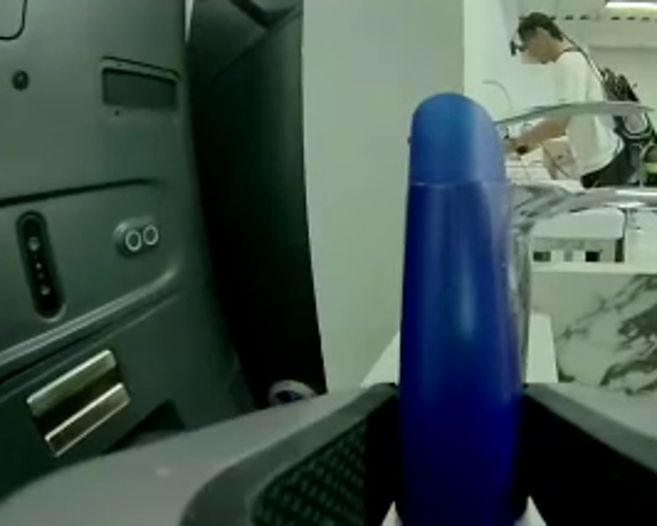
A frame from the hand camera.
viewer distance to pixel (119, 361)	400 mm.
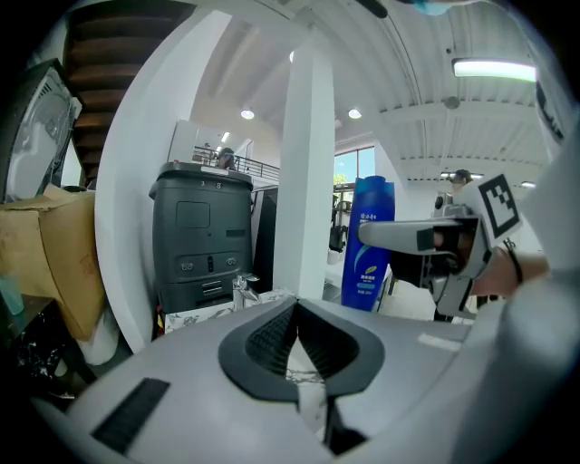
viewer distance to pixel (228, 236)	696 mm.
